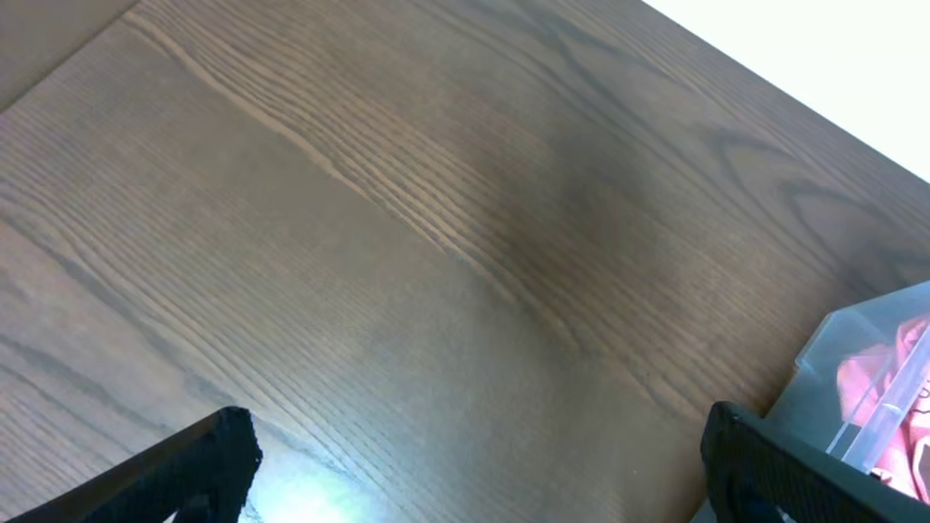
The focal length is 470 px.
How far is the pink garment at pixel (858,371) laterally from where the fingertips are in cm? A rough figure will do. Right 28 centimeters.
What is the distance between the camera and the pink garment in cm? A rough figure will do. ~33 centimeters.
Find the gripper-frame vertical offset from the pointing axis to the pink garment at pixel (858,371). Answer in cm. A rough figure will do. Down 14 centimeters.
